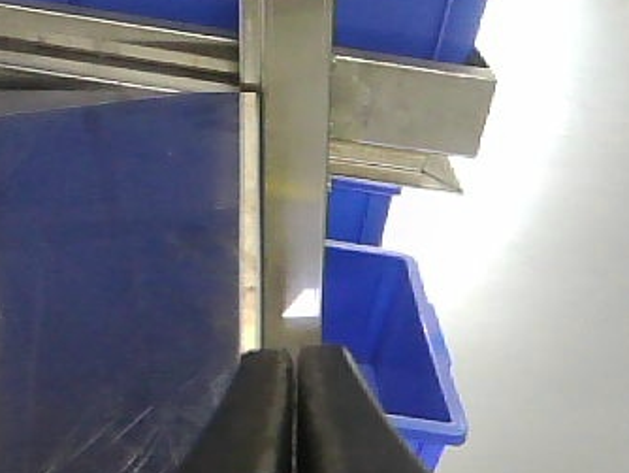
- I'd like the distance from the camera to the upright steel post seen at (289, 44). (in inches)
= 25
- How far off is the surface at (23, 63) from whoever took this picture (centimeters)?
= 66
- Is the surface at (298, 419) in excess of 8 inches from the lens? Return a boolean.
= False
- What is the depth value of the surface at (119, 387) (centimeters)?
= 37
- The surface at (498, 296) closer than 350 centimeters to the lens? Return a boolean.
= True
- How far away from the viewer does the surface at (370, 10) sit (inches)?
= 28
